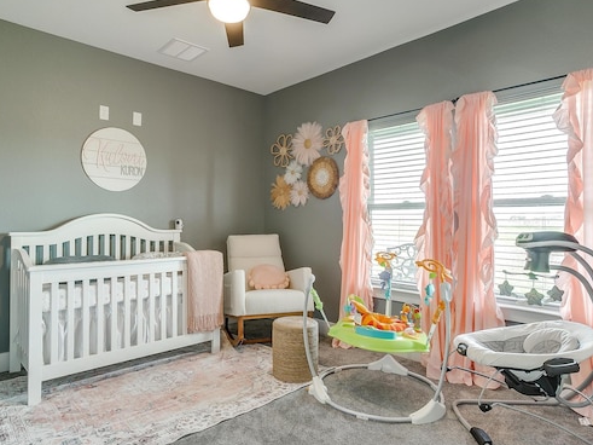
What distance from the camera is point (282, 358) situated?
259 centimetres

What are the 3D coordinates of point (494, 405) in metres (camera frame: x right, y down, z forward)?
(1.18, 1.09, 2.27)

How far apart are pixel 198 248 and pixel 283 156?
1375 mm

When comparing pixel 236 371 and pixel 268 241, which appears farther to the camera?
pixel 268 241

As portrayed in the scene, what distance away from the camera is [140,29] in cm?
290

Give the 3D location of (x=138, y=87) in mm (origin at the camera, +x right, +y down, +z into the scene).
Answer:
(-1479, -1255, 3439)

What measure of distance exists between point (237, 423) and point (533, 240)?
1.81 m

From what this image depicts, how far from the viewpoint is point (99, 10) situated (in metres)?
2.61

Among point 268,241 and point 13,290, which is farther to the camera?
point 268,241

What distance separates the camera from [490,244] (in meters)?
2.57

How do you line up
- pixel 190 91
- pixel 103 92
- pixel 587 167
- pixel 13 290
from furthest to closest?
pixel 190 91
pixel 103 92
pixel 13 290
pixel 587 167

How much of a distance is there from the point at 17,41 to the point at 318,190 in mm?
2779

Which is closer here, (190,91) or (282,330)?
(282,330)

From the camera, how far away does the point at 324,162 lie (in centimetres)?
378

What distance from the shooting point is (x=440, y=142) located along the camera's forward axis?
285 centimetres

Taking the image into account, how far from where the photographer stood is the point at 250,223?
4.34 metres

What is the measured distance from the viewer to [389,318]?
8.09 ft

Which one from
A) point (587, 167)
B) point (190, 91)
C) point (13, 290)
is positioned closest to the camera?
point (587, 167)

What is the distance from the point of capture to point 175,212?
3.71 meters

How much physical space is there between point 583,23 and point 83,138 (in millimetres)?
3662

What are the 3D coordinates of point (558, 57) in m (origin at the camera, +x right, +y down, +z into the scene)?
(1.64, -1.03, 2.41)

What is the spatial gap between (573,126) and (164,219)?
3272 mm

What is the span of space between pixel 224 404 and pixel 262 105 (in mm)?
3349
